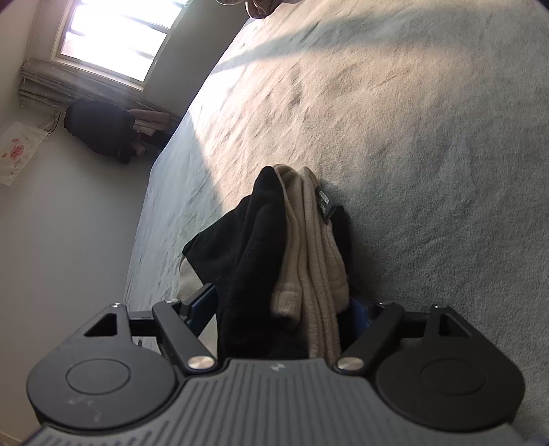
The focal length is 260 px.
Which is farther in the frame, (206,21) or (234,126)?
(206,21)

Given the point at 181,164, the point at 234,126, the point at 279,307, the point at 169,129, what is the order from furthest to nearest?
the point at 169,129 > the point at 181,164 > the point at 234,126 > the point at 279,307

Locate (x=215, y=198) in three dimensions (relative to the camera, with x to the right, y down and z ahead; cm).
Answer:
(-9.9, -4.7, 40.9)

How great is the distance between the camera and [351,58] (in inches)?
8.66

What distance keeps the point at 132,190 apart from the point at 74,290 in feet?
3.810

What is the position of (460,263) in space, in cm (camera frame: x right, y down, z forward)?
(9.0, 1.8, 9.9)

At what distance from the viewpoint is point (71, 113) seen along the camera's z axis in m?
1.809

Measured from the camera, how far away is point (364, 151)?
17.5cm

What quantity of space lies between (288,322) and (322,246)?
4.5 centimetres

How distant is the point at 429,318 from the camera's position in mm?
73

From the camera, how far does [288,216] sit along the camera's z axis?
132 millimetres

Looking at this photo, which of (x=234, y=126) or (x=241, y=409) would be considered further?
(x=234, y=126)

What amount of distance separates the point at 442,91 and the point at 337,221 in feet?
0.388

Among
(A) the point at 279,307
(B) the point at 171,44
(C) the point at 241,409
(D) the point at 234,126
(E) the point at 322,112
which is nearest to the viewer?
(C) the point at 241,409

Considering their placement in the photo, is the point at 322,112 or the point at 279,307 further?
the point at 322,112

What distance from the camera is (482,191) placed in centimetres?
9.7

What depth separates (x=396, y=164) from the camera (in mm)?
149

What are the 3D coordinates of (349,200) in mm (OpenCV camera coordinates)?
(52, -19, 174)

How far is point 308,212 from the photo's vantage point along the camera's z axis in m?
0.137

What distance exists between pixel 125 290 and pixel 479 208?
5.182 feet

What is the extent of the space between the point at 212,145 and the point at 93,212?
199.1cm

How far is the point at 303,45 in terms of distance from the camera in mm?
327

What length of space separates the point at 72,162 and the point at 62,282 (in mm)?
1233
